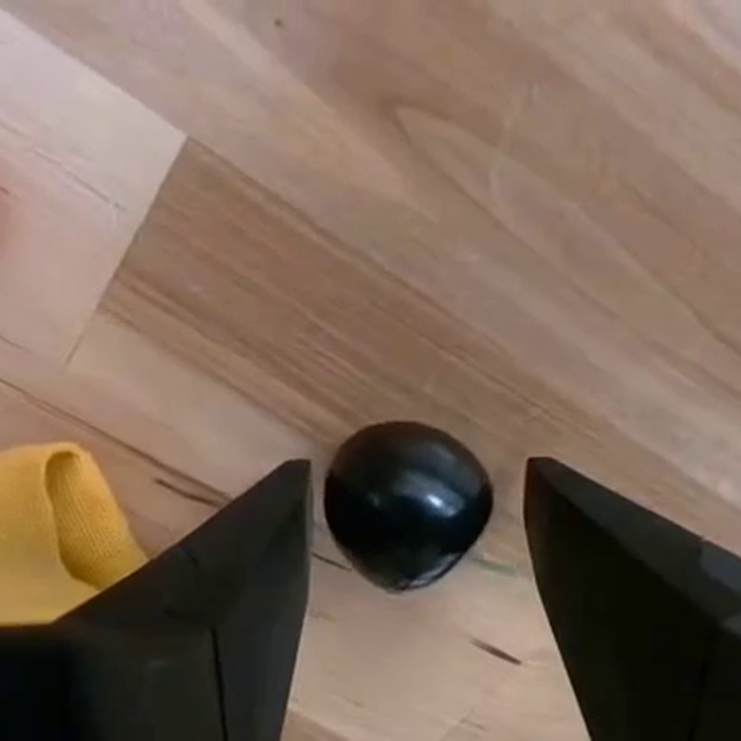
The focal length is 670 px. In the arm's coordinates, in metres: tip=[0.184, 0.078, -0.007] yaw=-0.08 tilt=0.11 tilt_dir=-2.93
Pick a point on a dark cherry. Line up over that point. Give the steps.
Dark cherry: pixel (408, 492)
Going straight down, the gripper lands at: (427, 488)
Gap right in the picture ≈ -0.003 m
Gap up in the picture ≈ 0.003 m
Picture right, in the arm's axes = (cos(yaw), sin(yaw)) = (cos(-0.08), sin(-0.08)) = (0.997, -0.080)
Picture up, in the arm's axes = (-sin(yaw), cos(yaw)) = (0.080, 0.997)
Move = gap right × picture right + gap up × picture up = -0.003 × (0.997, -0.080) + 0.003 × (0.080, 0.997) = (-0.003, 0.003) m
Target = tip + move = (0.184, 0.078) + (-0.003, 0.003) = (0.181, 0.081) m
Length of the move = √((-0.003)² + 0.003²) = 0.004 m
Lined up already (within 0.02 m)? 0.004 < 0.02, so yes
